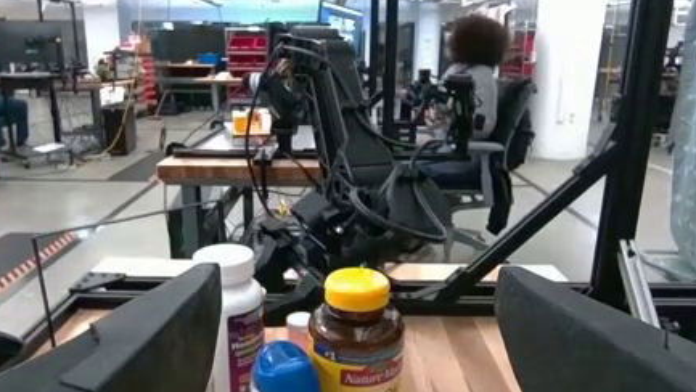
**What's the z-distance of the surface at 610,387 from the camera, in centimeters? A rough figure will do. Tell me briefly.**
The camera sees the surface at 610,387 at a depth of 7 centimeters.

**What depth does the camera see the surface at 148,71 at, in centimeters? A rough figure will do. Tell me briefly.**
Relative to the camera, the surface at 148,71 sits at a depth of 520 centimeters.

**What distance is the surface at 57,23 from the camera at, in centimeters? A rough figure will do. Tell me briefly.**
The z-distance from the camera to the surface at 57,23 is 494 centimeters.

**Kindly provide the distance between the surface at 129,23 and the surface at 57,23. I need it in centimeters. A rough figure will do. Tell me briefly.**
The real-world distance between the surface at 129,23 and the surface at 57,23 is approximately 68 centimeters.

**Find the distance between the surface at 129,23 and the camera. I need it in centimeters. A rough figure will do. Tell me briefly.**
The estimated depth of the surface at 129,23 from the camera is 510 centimeters.

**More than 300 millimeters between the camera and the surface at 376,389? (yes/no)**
Yes

